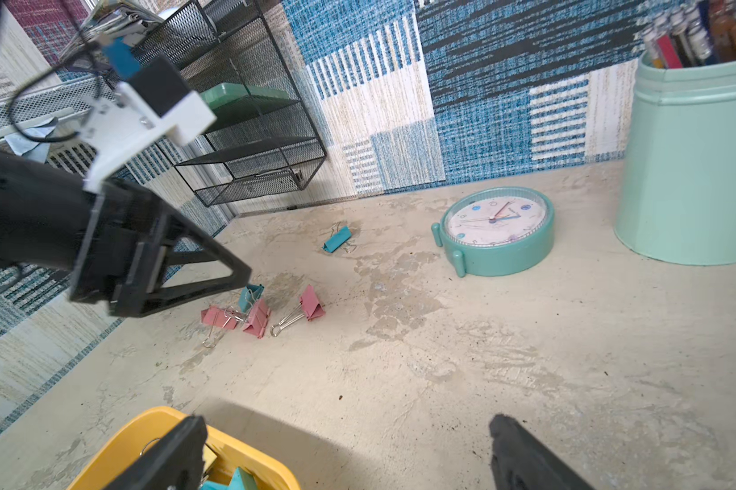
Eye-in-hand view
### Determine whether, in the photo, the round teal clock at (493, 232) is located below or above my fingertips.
above

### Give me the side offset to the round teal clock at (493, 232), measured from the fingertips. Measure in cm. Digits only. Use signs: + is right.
+16.9

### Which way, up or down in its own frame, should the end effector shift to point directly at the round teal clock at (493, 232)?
down

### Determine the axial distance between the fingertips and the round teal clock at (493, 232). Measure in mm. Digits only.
271

